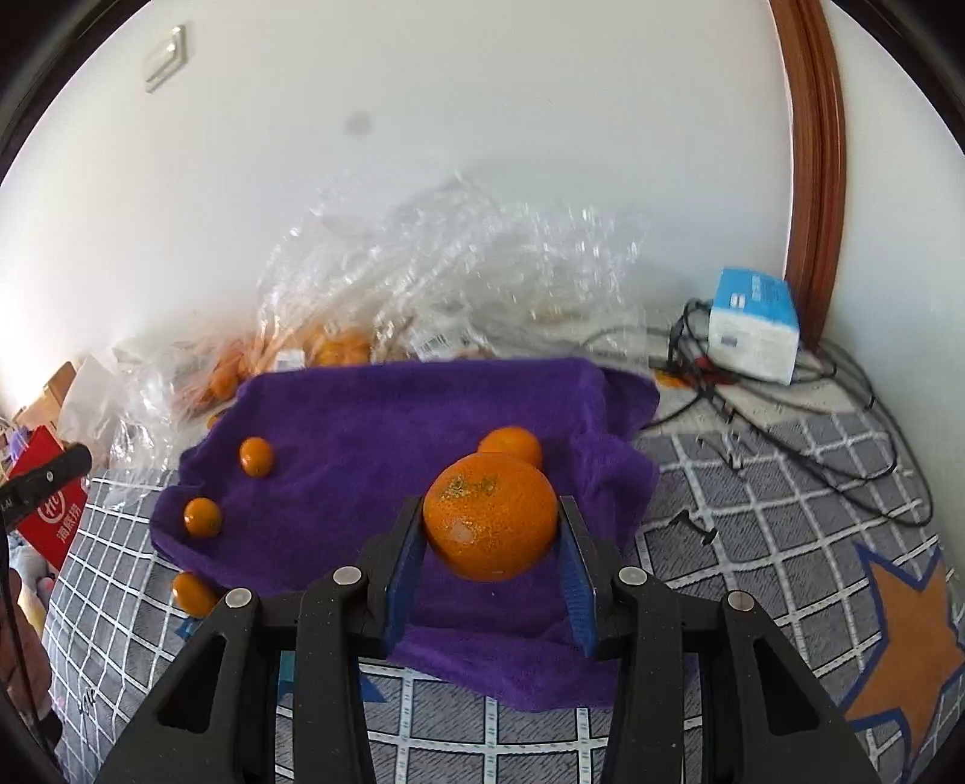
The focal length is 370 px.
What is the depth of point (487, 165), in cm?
32.6
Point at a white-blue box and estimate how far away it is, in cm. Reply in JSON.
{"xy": [752, 336], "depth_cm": 25.9}
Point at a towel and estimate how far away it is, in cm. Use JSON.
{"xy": [360, 439], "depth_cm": 28.6}
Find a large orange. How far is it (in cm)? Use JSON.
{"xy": [490, 507], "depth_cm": 9.8}
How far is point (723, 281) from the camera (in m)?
0.320
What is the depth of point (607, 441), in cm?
19.7
